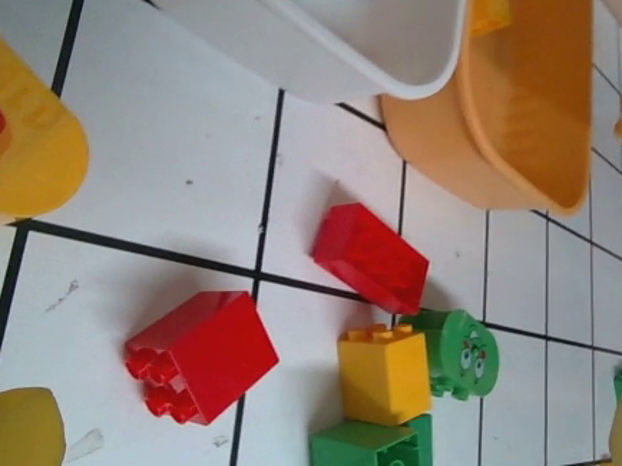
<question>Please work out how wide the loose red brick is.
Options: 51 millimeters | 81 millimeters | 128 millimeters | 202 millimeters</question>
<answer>51 millimeters</answer>
